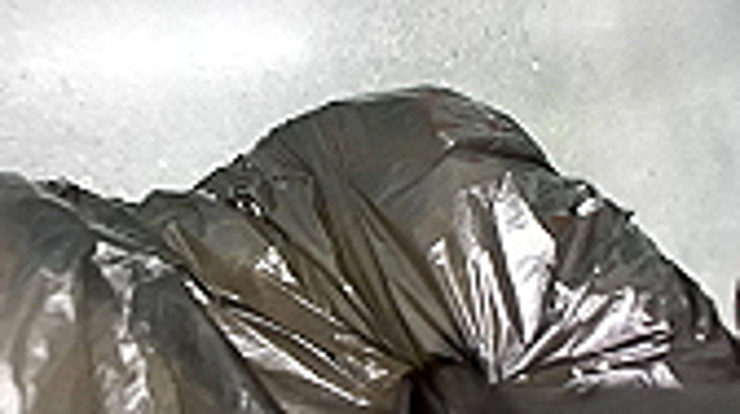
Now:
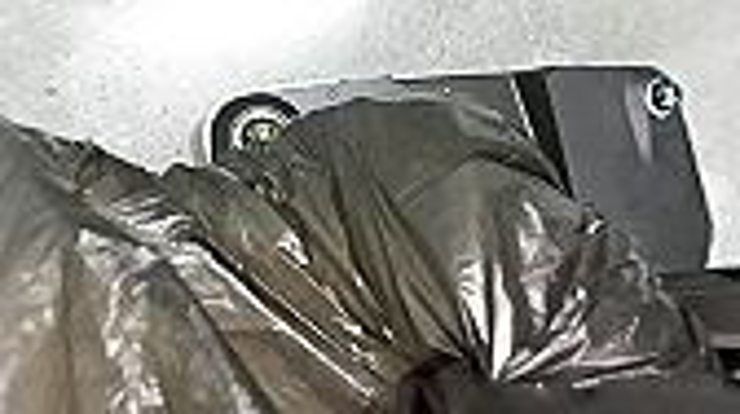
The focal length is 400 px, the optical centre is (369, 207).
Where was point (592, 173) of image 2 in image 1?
hidden
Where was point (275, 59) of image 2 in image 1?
hidden
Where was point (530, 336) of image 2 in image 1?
moved
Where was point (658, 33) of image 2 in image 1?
[588, 160]
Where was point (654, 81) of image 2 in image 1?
hidden
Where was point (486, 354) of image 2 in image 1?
moved
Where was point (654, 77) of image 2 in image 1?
hidden
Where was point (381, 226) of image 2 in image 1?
moved
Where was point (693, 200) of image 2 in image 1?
hidden
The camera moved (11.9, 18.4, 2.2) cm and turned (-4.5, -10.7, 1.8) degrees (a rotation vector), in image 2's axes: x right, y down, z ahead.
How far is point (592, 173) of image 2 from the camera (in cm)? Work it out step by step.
Same point in image 1: hidden, so can't triangulate
Depth ≈ 52.1 cm
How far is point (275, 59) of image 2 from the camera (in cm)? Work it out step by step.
Same point in image 1: hidden, so can't triangulate
Depth ≈ 70.4 cm
